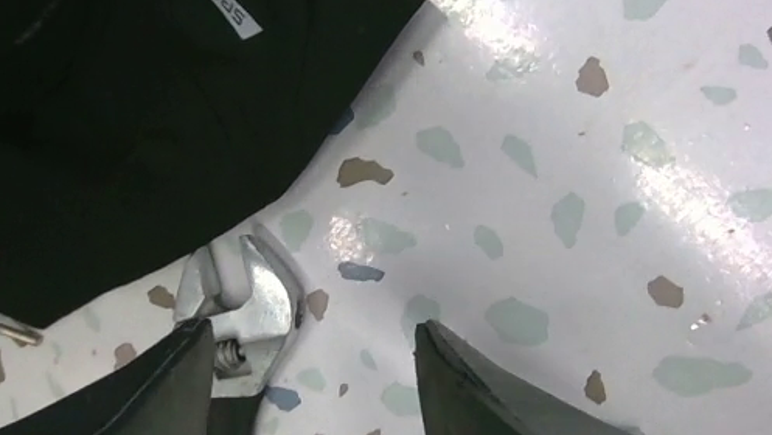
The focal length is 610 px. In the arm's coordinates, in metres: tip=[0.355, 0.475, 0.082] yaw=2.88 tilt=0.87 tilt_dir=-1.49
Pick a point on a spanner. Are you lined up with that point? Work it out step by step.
Spanner: at (253, 333)
Spot straight below the gripper: (383, 297)
Gap right in the picture: about -0.046 m
Gap up in the picture: about -0.015 m
Picture right, in the arm's axes = (cos(yaw), sin(yaw)) = (cos(2.88), sin(2.88)) = (-0.966, 0.259)
Picture up, in the arm's axes = (-sin(yaw), cos(yaw)) = (-0.259, -0.966)
Move = gap right * picture right + gap up * picture up = -0.046 * (-0.966, 0.259) + (-0.015) * (-0.259, -0.966) = (0.048, 0.003) m
New position = tip + move = (0.355, 0.475) + (0.048, 0.003) = (0.403, 0.478) m
Length of the move = sqrt(0.048^2 + 0.003^2) = 0.048 m
Lined up (within 0.02 m)? 0.048 >= 0.02, so no
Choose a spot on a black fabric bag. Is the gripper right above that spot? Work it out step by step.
Black fabric bag: at (146, 45)
Spot straight below the gripper: (383, 297)
Gap right in the picture: about -0.087 m
Gap up in the picture: about 0.090 m
Picture right, in the arm's axes = (cos(yaw), sin(yaw)) = (cos(2.88), sin(2.88)) = (-0.966, 0.259)
Picture up, in the arm's axes = (-sin(yaw), cos(yaw)) = (-0.259, -0.966)
Move = gap right * picture right + gap up * picture up = -0.087 * (-0.966, 0.259) + 0.090 * (-0.259, -0.966) = (0.061, -0.109) m
New position = tip + move = (0.355, 0.475) + (0.061, -0.109) = (0.416, 0.366) m
Length of the move = sqrt(0.061^2 + (-0.109)^2) = 0.125 m
Lined up (within 0.02 m)? 0.125 >= 0.02, so no
